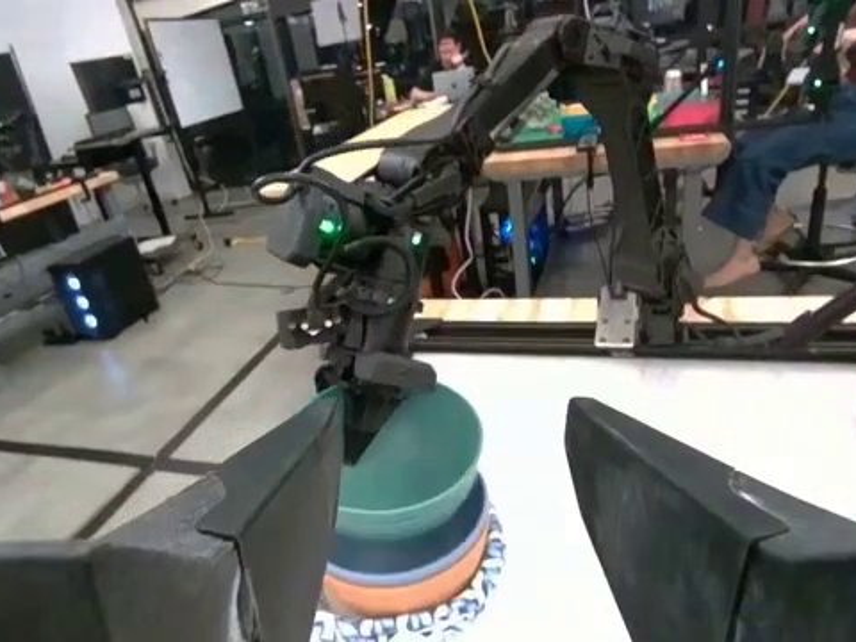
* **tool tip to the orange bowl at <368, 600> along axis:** 242mm
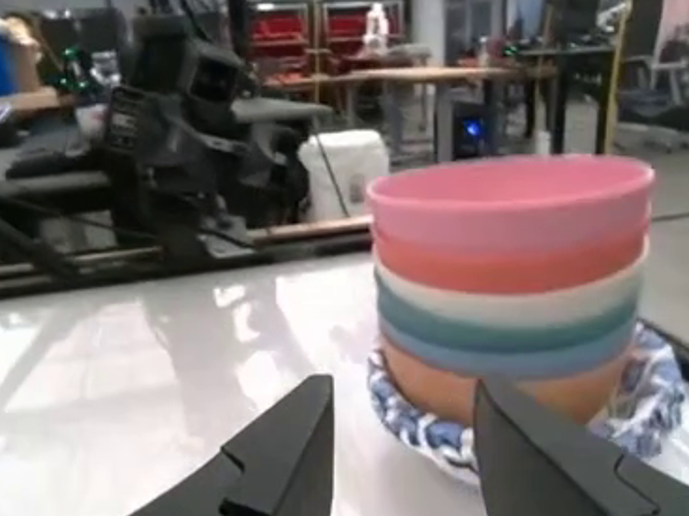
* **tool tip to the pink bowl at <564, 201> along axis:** 162mm
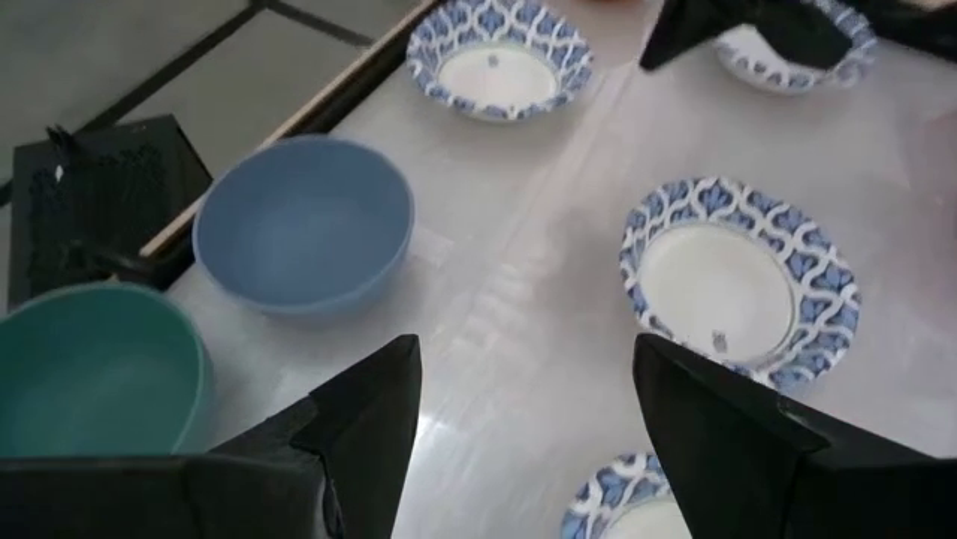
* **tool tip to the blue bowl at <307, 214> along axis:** 302mm
